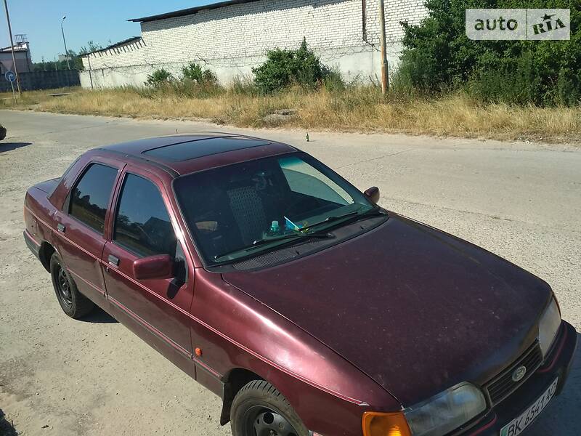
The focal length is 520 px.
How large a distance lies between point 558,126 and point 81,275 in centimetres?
964

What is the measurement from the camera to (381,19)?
14.9m

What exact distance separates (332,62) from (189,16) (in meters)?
11.9

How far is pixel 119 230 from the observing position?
362cm

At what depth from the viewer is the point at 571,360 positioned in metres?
2.71

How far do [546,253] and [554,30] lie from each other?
30.8 feet

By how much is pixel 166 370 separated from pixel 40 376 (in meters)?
0.93

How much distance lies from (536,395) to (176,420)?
80.9 inches

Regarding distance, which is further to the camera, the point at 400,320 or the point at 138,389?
the point at 138,389

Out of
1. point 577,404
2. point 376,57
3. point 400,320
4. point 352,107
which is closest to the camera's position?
point 400,320

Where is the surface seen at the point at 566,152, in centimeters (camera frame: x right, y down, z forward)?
(490, -117, 931)

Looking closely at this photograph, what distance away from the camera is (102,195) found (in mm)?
3904

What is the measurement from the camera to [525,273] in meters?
3.01

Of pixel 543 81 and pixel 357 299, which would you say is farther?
pixel 543 81

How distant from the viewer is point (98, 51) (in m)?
37.7

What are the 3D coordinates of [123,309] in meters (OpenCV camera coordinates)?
(-1.15, 0.63, 3.62)

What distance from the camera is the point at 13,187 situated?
1029 centimetres

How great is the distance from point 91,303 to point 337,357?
302cm

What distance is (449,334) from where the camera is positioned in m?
2.35

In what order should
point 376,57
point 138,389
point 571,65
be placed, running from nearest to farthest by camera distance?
point 138,389 → point 571,65 → point 376,57

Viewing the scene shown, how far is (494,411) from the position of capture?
228 centimetres

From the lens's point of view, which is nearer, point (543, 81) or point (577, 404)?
point (577, 404)

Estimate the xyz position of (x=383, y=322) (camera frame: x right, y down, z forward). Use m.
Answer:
(0.43, 0.48, 2.42)
